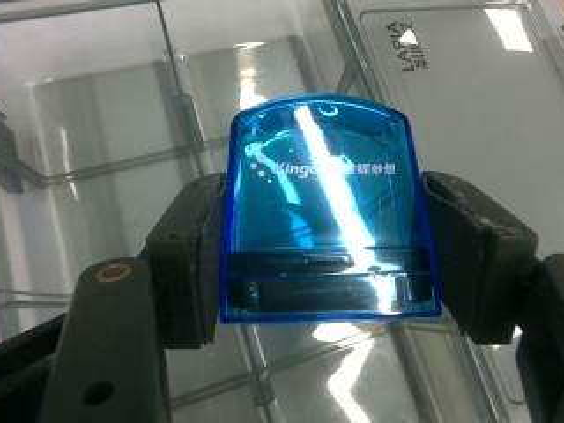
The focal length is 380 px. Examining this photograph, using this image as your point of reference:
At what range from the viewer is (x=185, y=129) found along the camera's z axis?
0.555ft

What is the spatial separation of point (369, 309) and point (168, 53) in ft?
0.493

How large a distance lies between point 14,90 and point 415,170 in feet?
0.553

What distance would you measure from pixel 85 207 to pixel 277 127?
0.331 ft

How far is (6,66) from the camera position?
6.63 inches

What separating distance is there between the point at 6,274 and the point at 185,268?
0.375 ft

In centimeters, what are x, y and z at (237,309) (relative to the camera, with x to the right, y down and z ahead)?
(-1.0, 2.2, 8.7)

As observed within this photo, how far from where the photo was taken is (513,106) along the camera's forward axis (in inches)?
7.45

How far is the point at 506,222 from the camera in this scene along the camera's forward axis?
7.6 centimetres

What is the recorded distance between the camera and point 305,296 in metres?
0.087

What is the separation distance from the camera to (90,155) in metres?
0.162

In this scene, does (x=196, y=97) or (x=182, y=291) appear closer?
(x=182, y=291)

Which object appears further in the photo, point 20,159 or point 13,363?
point 20,159

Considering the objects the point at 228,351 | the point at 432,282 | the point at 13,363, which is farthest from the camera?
the point at 228,351

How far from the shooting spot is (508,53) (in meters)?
0.195

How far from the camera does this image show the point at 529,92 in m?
0.192

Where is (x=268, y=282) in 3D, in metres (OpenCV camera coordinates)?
(-0.003, 0.016, 0.088)

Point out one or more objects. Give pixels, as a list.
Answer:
- small clear-blue plastic case (323, 215)
